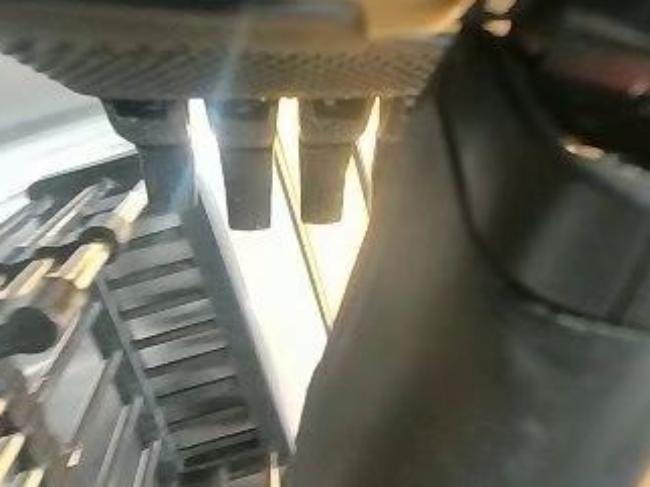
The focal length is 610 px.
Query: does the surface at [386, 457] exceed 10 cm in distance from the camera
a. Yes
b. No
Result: b
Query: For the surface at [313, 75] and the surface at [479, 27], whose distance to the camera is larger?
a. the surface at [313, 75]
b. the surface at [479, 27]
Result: a
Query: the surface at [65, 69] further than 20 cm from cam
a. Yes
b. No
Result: b
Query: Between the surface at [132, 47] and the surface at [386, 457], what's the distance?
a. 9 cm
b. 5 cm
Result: b
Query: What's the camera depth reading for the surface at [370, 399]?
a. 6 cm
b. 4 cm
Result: a
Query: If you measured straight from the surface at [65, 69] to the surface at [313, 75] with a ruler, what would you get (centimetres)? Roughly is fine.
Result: 3 cm
